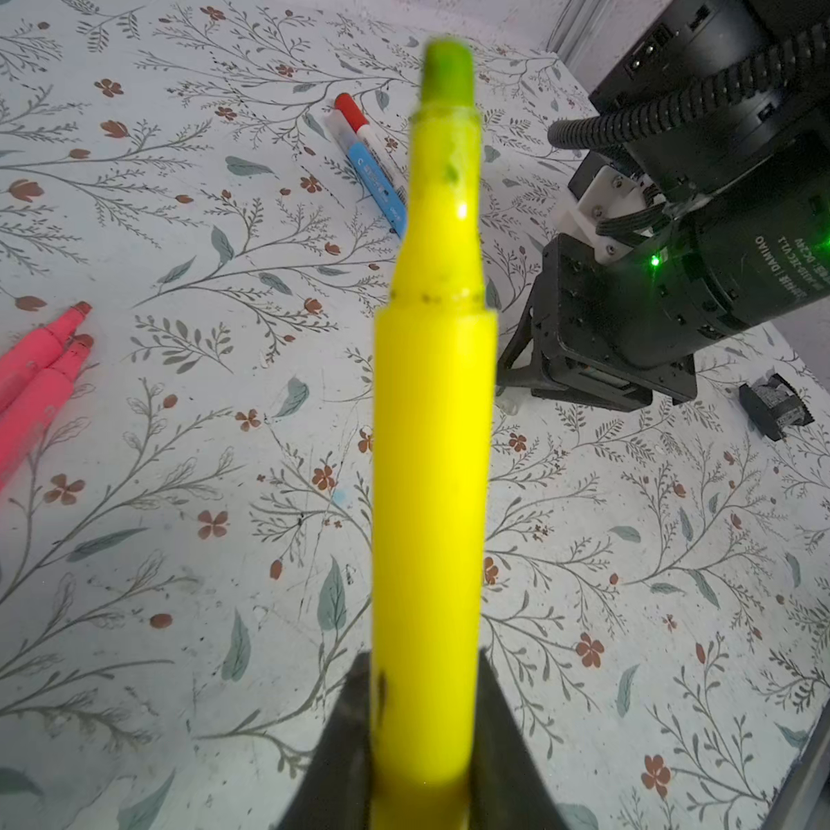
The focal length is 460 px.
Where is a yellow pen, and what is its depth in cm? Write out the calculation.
Location: (437, 326)
Opposite edges: (375, 434), (489, 436)
Apparent size = √((489 − 375)² + (436 − 434)²) = 114 px
Actual size ≈ 1.4 cm
Distance = focal length × actual size / apparent size = 460 × 1.4 / 114 = 5.6 cm
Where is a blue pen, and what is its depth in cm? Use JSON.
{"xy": [373, 177], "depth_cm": 36.8}
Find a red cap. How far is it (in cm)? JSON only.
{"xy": [345, 105], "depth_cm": 39.5}
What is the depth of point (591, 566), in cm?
29.4
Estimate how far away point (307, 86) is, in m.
0.408
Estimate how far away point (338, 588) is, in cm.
22.9
